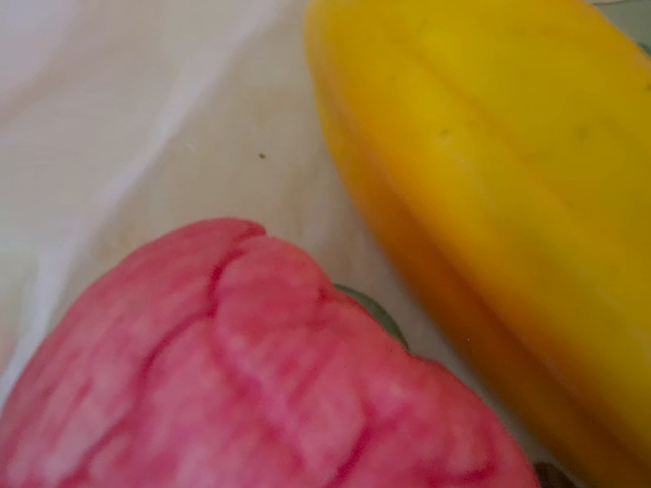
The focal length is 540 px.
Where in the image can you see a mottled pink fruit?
(229,479)

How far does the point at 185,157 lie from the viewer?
128mm

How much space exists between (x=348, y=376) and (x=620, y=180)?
0.045 metres

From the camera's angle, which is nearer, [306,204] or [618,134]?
[618,134]

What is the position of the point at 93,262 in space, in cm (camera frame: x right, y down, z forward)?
(-5.4, 0.4, 12.1)

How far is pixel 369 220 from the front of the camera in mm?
115

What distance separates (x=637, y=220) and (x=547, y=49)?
2.7cm

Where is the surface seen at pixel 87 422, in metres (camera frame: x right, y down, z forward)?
(-0.029, 0.020, 0.066)

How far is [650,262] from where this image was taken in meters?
0.075

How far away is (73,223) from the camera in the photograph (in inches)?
4.88

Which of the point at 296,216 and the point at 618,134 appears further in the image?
the point at 296,216

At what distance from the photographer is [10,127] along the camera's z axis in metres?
0.131

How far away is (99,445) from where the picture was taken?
0.065 meters

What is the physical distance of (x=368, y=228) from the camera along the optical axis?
0.118 m

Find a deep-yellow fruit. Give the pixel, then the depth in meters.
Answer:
[621,246], 0.075 meters

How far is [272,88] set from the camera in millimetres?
133

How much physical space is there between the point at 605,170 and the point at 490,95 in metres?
0.018
